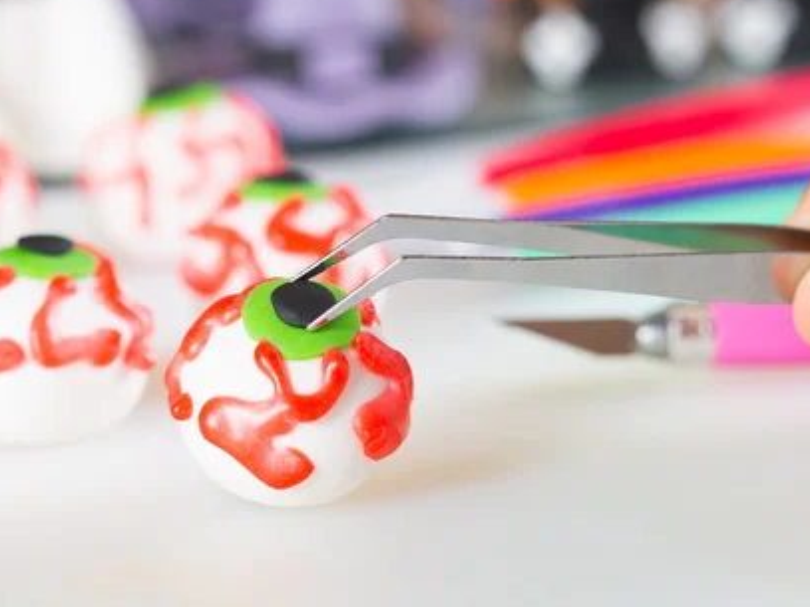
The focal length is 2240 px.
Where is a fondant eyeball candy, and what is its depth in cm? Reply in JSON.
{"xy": [289, 395], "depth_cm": 33.9}
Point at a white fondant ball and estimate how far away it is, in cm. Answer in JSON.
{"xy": [305, 436], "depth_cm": 33.9}
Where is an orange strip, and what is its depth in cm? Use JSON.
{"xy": [661, 166], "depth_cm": 51.7}
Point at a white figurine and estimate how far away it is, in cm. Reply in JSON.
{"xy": [52, 32], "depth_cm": 54.1}
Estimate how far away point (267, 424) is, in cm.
33.9
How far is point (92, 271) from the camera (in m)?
0.372
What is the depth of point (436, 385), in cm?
39.7
